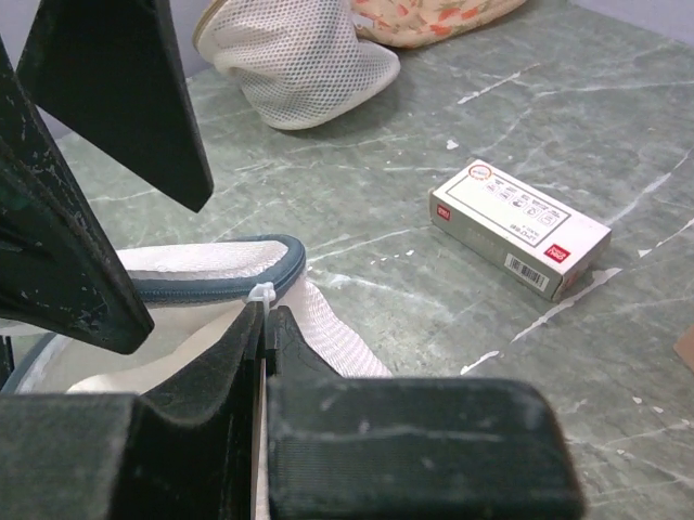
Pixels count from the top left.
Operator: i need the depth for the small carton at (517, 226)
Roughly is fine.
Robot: 331 mm
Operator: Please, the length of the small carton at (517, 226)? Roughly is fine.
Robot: 115 mm
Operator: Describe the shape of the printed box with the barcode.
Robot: It is a flat rectangular box with straight edges.
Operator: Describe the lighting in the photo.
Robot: Fairly even, soft indoor lighting
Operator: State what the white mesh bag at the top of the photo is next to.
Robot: It is next to a peach-coloured fabric item with an orange-red pattern.
